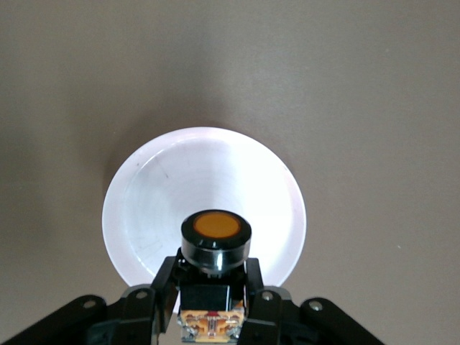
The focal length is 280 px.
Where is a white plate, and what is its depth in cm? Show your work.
Pixel: (190, 170)
Edges: (103, 206), (304, 206)
Span in the image = 304 − 103 = 201 px
Real span ≈ 17.9 cm
Distance from the camera = focal length × real span ÷ span in the image = 280 × 17.9 ÷ 201 = 24.9 cm
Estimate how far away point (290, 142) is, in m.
0.253
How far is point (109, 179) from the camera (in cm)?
25.5
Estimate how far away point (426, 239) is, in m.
0.282
